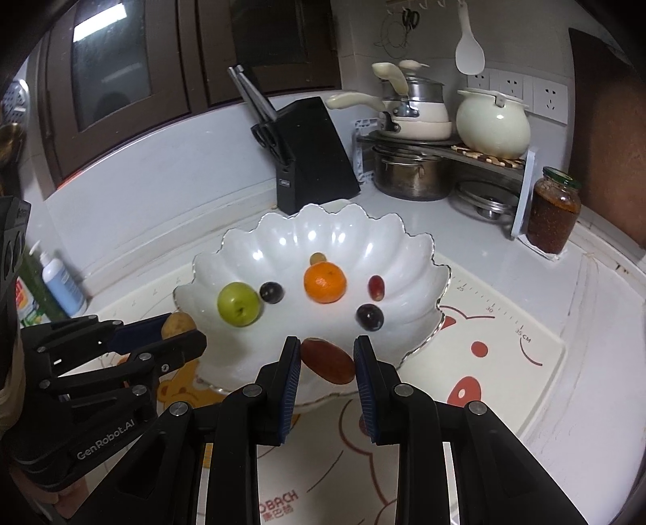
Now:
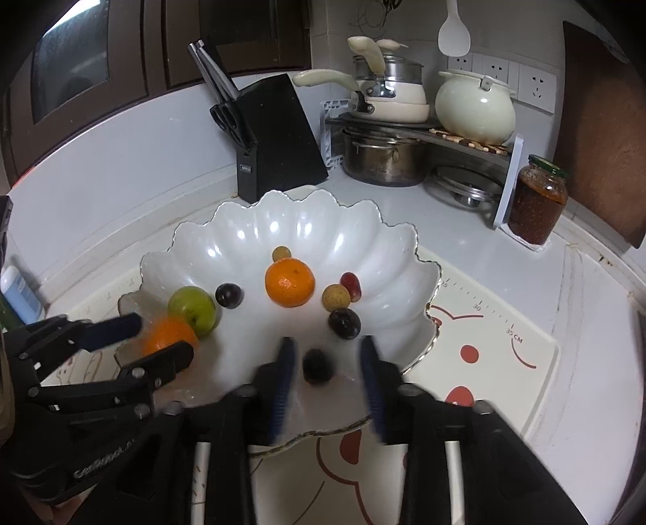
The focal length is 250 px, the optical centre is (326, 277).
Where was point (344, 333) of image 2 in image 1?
[369, 325]
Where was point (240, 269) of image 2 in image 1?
[281, 270]
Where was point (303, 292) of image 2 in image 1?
[337, 290]
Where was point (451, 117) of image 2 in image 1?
[471, 133]
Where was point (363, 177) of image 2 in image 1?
[392, 191]
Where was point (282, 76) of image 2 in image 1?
[315, 99]
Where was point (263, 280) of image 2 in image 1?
[301, 280]
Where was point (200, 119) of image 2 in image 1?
[241, 136]
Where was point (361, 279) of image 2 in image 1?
[386, 281]
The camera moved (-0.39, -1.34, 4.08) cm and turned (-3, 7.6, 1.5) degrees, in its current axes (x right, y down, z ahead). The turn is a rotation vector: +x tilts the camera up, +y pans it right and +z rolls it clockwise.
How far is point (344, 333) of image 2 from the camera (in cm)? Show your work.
In image 1: (369, 325)
Lens distortion: small
With the camera's turn undone = (369, 325) rotated by (3, -7.6, -1.5) degrees = (336, 310)
Parallax in y = 310 − 333 = -23 px
Pixels from centre = 310 − 277 = 33 px
Depth = (focal length × move down − pixels from centre × move ahead) / parallax = (250 × (-1.34) − 33 × 4.08) / (-23) = (-335 − 134.64) / (-23) = -469.64 / (-23) = 20.4 cm
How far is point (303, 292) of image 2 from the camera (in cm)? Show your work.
In image 1: (337, 290)
Lens distortion: small
With the camera's turn undone = (337, 290) rotated by (3, -7.6, -1.5) degrees = (304, 277)
Parallax in y = 277 − 292 = -15 px
Pixels from centre = 277 − 277 = 0 px
Depth = (focal length × move down − pixels from centre × move ahead) / parallax = (250 × (-1.34) − 0 × 4.08) / (-15) = (-335 − 0) / (-15) = -335 / (-15) = 22.3 cm
